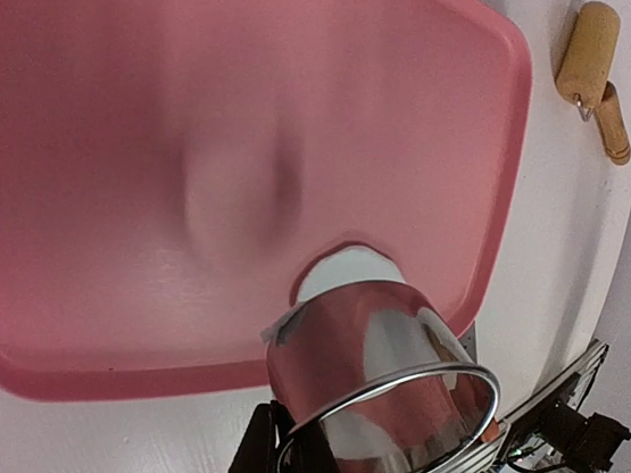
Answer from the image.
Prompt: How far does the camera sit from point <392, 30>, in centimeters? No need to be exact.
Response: 17cm.

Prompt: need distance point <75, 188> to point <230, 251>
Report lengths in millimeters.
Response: 73mm.

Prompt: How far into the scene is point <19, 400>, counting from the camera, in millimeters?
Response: 140mm.

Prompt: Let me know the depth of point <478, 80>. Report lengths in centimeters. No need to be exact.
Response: 21cm.

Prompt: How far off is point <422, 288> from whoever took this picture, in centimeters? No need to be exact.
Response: 24cm.

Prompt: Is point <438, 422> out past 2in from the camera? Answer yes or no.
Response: Yes.

